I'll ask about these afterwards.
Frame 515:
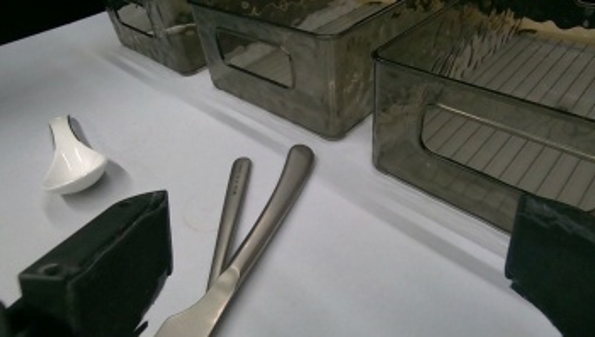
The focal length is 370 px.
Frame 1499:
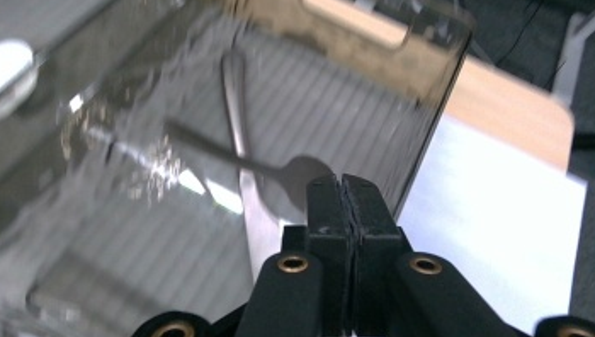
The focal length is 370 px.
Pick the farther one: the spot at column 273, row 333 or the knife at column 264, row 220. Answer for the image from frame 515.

The knife at column 264, row 220, it's more distant.

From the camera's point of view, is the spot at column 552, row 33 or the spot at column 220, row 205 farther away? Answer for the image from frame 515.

The spot at column 552, row 33 is further away.

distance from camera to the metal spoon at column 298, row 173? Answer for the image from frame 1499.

That's 25.0 cm.

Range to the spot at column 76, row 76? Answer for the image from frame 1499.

21.9 cm, roughly.

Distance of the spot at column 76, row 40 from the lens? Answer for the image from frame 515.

I'd say 47.4 cm.

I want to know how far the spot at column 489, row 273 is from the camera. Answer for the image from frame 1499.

It's 23.4 cm away.

